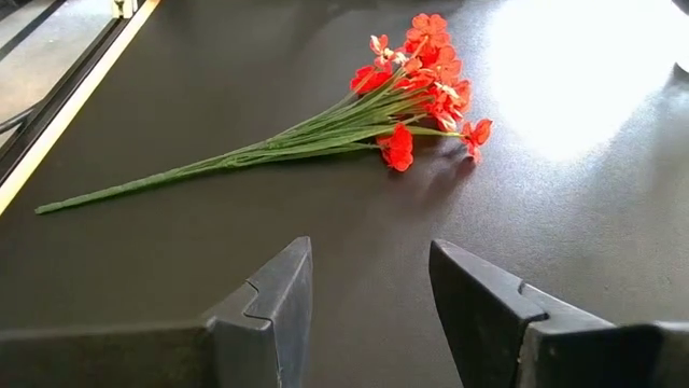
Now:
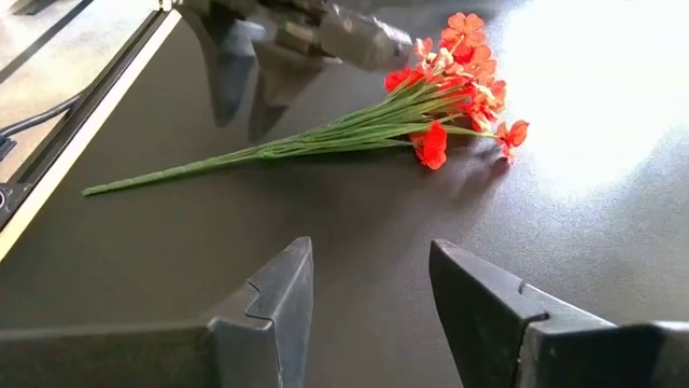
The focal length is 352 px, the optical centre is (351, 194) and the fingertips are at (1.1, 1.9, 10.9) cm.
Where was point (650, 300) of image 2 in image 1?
[612, 291]
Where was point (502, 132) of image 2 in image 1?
[467, 131]
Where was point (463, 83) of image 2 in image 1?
[427, 84]
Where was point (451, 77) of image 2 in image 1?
[416, 78]
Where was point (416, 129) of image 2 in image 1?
[382, 131]
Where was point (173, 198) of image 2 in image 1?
[134, 213]
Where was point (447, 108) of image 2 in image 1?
[412, 109]
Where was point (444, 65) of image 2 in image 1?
[402, 62]
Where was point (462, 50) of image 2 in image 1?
[427, 50]
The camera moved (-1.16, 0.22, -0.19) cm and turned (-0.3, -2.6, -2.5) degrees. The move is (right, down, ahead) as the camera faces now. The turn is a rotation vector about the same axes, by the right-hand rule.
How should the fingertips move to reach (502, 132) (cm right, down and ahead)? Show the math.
Same point in image 1: (467, 131)
Lens distortion: small
Without the rotation = (467, 131) rotated by (0.3, 2.6, 2.5) degrees = (488, 134)
Parallax in x = 488 - 502 = -14 px
Pixels from centre = 488 - 351 = 137 px
Depth = (focal length * move right - pixels from centre * move ahead) / parallax = (352 * (-1.16) - 137 * (-0.19)) / (-14) = (-408.32 - (-26.03)) / (-14) = -382.29 / (-14) = 27.3 cm
Right of the camera = (x - centre x) * depth / focal length = (502 - 351) * 27.3 / 352 = 11.7 cm
Down from the camera = (y - centre y) * depth / focal length = (132 - 194) * 27.3 / 352 = -4.8 cm
From the fingertips = (right, down, depth) - fingertips = (11.7, -4.8, 27.3) - (1.1, 1.9, 10.9) = (10.6, -6.7, 16.4) cm
Between the fingers? no
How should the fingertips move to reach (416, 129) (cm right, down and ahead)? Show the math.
Same point in image 1: (382, 131)
Lens distortion: small
Without the rotation = (382, 131) rotated by (0.3, 2.6, 2.5) degrees = (401, 131)
Parallax in x = 401 - 416 = -15 px
Pixels from centre = 401 - 351 = 50 px
Depth = (focal length * move right - pixels from centre * move ahead) / parallax = (352 * (-1.16) - 50 * (-0.19)) / (-15) = (-408.32 - (-9.5)) / (-15) = -398.82 / (-15) = 26.6 cm
Right of the camera = (x - centre x) * depth / focal length = (416 - 351) * 26.6 / 352 = 4.9 cm
Down from the camera = (y - centre y) * depth / focal length = (129 - 194) * 26.6 / 352 = -4.9 cm
From the fingertips = (right, down, depth) - fingertips = (4.9, -4.9, 26.6) - (1.1, 1.9, 10.9) = (3.8, -6.8, 15.7) cm
Between the fingers? no
